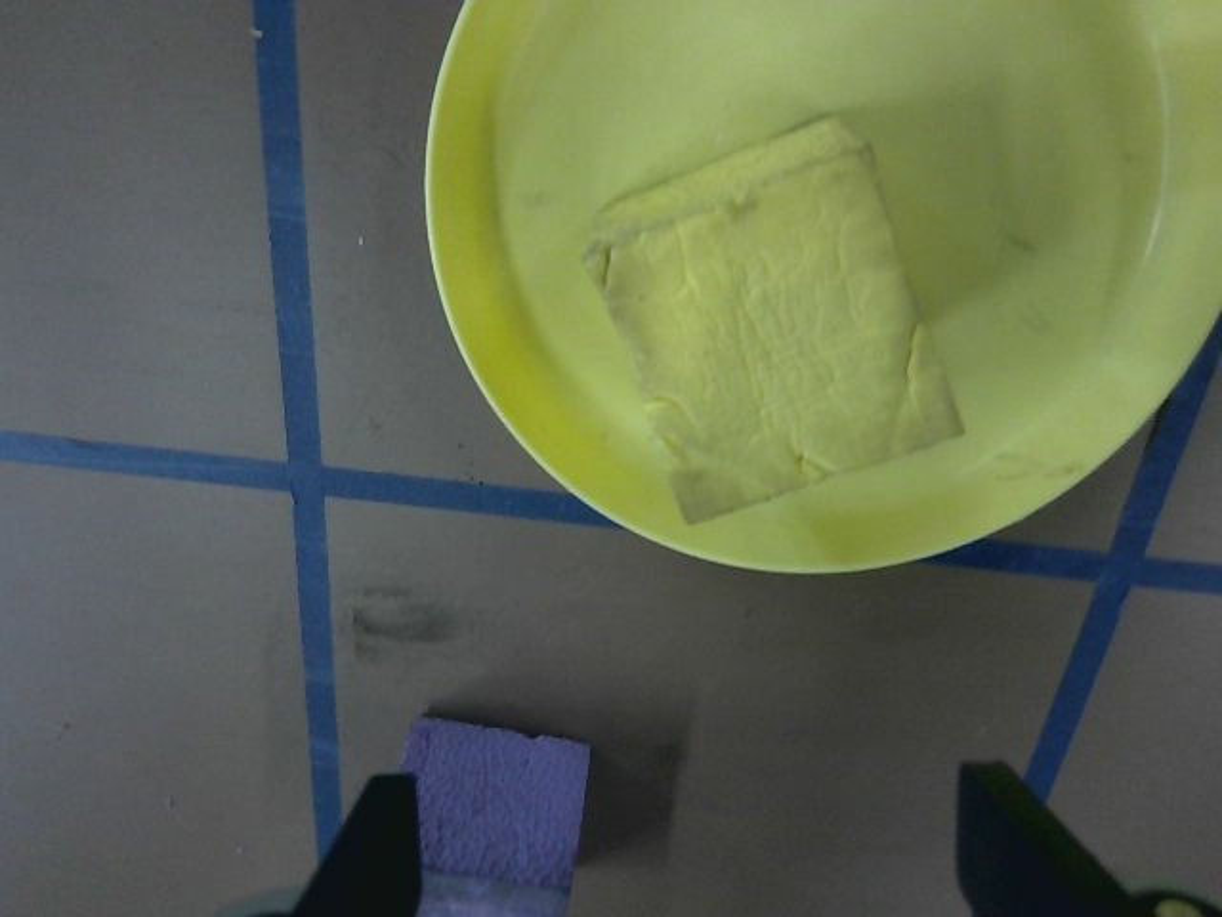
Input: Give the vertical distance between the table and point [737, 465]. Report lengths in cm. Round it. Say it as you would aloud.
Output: six centimetres
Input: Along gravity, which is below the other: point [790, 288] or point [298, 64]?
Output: point [298, 64]
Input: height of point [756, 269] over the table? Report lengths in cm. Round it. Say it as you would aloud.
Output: six centimetres
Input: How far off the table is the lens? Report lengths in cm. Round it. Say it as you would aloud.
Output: twenty-three centimetres
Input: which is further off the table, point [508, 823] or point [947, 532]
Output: point [508, 823]
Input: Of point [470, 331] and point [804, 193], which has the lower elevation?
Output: point [470, 331]
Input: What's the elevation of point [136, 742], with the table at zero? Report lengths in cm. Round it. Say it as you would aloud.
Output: zero centimetres
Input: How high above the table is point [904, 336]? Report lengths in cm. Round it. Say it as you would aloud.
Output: six centimetres
